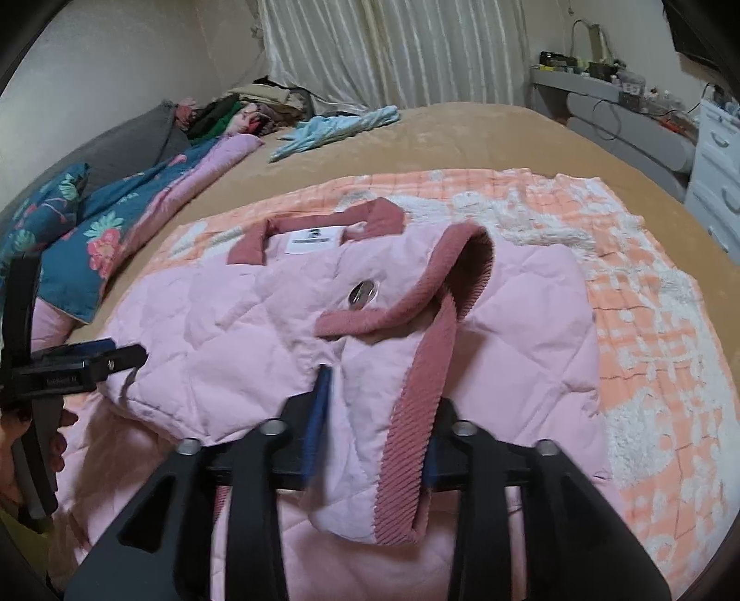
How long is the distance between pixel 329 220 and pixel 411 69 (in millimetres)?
2328

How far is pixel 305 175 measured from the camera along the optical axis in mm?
633

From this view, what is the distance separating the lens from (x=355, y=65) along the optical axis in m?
1.753

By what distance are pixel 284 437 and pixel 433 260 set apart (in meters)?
0.083

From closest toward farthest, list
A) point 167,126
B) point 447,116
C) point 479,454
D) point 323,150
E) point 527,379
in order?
point 479,454
point 527,379
point 323,150
point 447,116
point 167,126

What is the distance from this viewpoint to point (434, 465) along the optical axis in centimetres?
6.6

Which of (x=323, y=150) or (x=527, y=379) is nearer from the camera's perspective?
(x=527, y=379)

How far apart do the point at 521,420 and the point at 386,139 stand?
0.810m

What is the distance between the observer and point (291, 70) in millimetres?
1781

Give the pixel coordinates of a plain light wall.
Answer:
(130, 60)

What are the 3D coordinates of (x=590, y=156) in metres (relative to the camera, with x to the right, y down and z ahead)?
(0.556, -0.367, 0.469)

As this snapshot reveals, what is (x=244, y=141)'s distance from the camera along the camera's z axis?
3.677 feet

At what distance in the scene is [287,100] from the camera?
1.677 meters

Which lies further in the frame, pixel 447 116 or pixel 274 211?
pixel 447 116

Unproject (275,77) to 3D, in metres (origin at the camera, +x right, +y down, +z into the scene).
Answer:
(-0.797, -1.948, 1.771)

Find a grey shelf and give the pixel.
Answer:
(583, 90)

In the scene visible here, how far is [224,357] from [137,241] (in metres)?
0.774

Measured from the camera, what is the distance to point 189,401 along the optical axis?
0.142 metres

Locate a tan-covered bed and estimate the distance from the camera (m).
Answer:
(463,134), 0.659 m

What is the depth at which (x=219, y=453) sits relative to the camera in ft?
0.221
